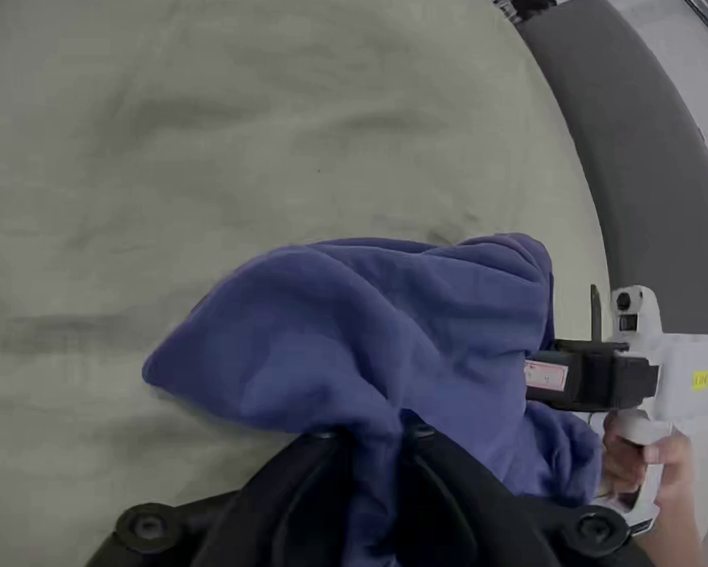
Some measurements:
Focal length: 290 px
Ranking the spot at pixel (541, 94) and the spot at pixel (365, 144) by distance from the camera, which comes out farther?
spot at pixel (541, 94)
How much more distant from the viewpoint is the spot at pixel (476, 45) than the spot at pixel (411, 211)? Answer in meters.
0.152
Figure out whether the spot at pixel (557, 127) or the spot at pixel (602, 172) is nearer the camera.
spot at pixel (557, 127)
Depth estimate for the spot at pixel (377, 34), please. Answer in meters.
0.179
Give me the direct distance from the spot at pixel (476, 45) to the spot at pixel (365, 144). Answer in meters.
0.380
